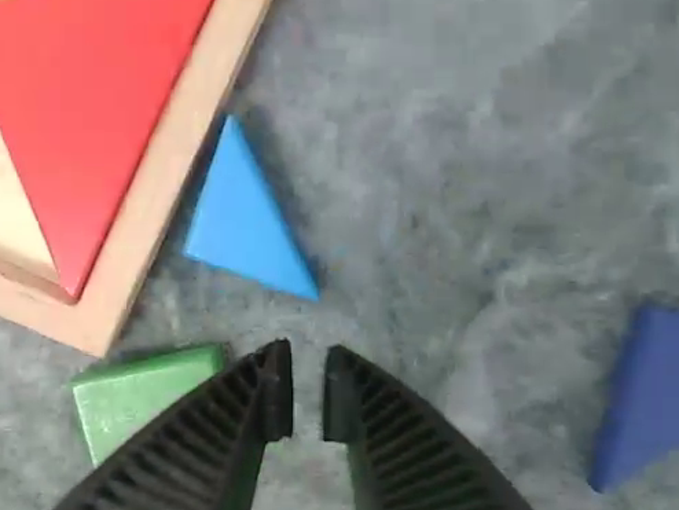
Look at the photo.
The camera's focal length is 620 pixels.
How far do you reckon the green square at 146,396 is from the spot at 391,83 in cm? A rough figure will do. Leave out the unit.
10

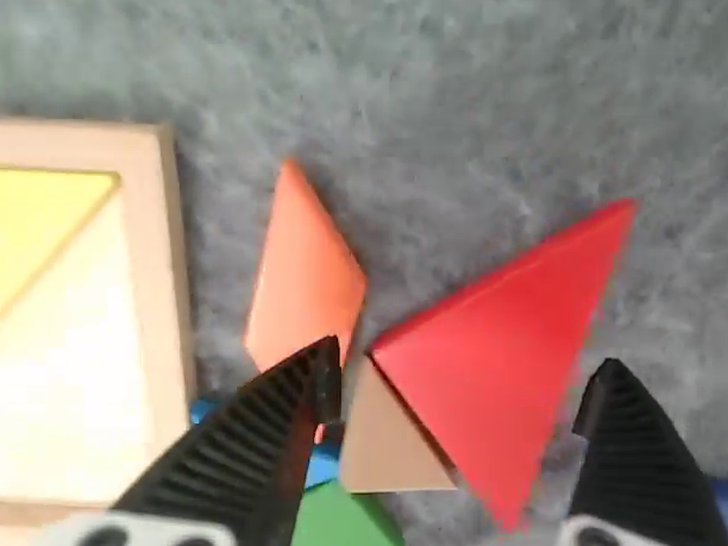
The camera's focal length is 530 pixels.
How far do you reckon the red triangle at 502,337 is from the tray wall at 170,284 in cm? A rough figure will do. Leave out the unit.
8

